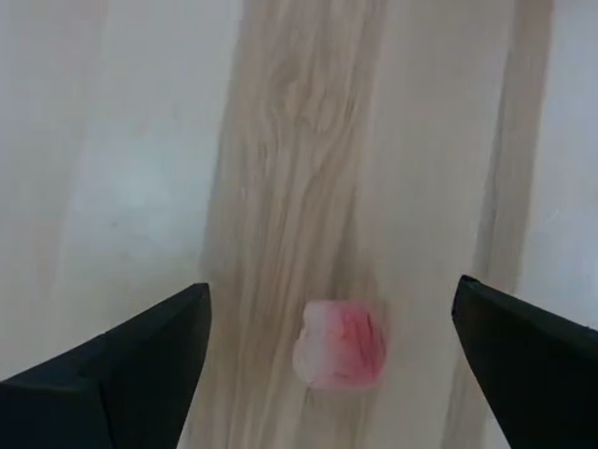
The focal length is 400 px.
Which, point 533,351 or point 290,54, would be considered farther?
point 290,54

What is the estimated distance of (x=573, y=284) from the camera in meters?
0.139

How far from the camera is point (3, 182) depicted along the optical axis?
4.96 inches

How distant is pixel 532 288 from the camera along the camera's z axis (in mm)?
138

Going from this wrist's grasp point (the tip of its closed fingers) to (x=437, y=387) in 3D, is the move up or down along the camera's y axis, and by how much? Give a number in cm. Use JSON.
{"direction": "down", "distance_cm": 3.5}

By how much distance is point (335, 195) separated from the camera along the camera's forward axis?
0.438 feet

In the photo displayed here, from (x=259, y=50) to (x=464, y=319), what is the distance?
102mm

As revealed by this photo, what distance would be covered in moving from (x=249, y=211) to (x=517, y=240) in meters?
0.091

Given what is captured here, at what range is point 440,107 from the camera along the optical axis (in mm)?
136

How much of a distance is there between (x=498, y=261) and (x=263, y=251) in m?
0.080

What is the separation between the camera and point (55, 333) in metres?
0.127

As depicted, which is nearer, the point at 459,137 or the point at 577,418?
the point at 577,418

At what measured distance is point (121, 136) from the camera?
129 mm

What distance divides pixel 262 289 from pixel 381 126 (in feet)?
0.219

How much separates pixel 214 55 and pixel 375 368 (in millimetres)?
109

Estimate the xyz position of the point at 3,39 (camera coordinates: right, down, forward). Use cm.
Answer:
(-9.4, -5.9, 12.6)

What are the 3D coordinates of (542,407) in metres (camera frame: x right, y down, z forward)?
(0.045, 0.034, 0.074)

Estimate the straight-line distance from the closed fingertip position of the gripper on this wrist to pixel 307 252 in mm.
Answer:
26

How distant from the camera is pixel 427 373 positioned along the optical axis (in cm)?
13.5

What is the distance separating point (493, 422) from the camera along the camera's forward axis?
13.7 centimetres

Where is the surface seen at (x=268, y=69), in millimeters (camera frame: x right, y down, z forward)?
(-10, -51, 132)

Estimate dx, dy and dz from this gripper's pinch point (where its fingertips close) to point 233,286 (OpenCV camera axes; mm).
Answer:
(-30, 0, 21)

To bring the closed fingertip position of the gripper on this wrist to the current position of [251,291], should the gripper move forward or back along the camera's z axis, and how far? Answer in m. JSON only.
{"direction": "forward", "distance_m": 0.022}

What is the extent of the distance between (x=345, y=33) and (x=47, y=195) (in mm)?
110

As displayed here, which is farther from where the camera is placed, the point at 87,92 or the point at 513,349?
the point at 87,92
